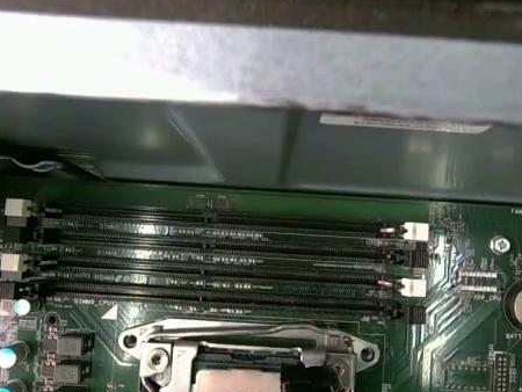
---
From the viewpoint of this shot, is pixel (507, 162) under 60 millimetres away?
no

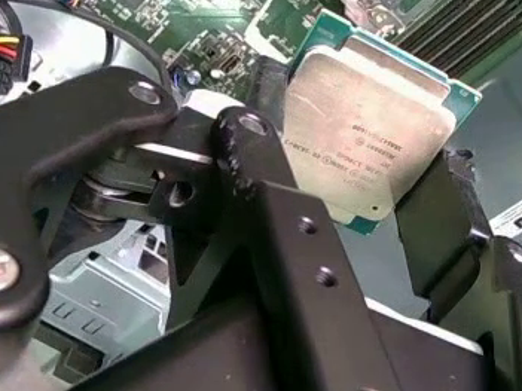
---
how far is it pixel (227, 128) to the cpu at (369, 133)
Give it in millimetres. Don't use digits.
forty-eight millimetres

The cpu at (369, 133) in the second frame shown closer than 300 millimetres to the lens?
yes

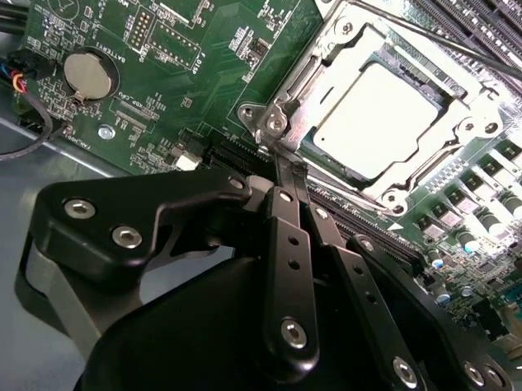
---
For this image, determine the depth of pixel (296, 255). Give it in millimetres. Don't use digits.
eighty-eight millimetres

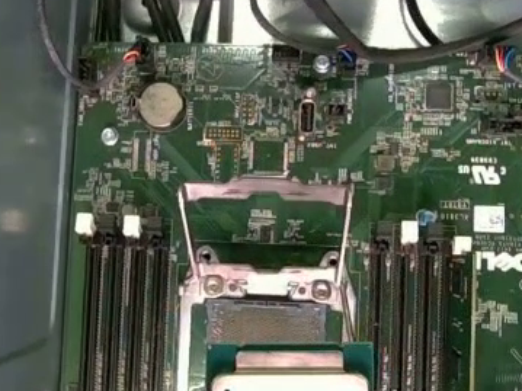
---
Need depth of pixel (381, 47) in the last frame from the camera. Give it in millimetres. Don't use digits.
two hundred seventy-one millimetres

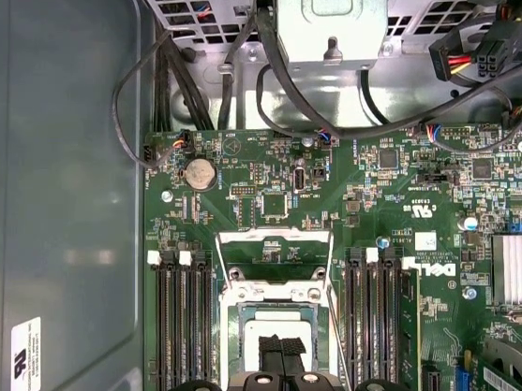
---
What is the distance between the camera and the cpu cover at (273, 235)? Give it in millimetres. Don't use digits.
two hundred forty-three millimetres

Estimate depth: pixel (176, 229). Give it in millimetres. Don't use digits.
two hundred forty-nine millimetres

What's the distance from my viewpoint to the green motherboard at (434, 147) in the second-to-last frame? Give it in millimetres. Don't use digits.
two hundred fifty-three millimetres

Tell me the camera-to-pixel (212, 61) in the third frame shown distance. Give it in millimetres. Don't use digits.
one hundred thirty-seven millimetres

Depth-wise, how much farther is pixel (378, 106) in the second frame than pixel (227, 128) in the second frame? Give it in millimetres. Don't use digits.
thirty-one millimetres

